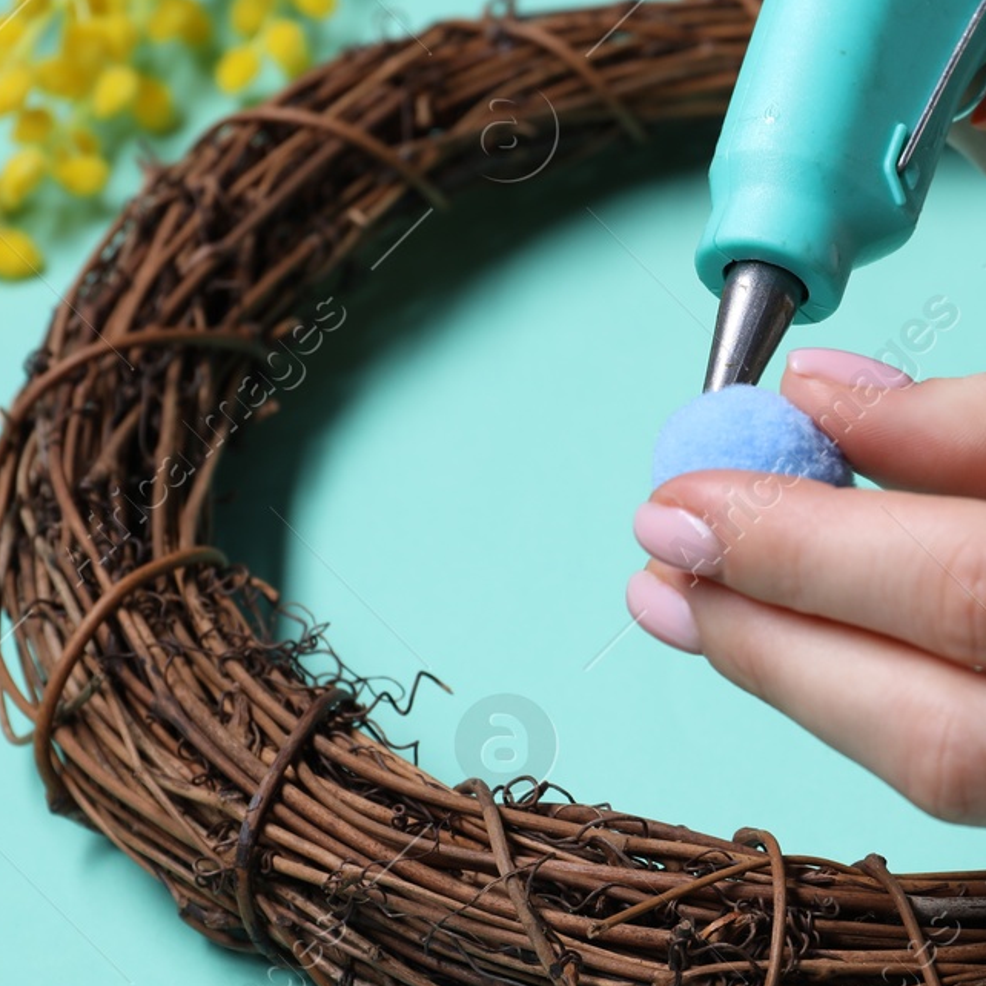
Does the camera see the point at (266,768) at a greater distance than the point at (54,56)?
no
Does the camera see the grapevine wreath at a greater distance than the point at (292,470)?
no
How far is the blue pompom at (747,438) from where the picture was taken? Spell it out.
thirteen inches
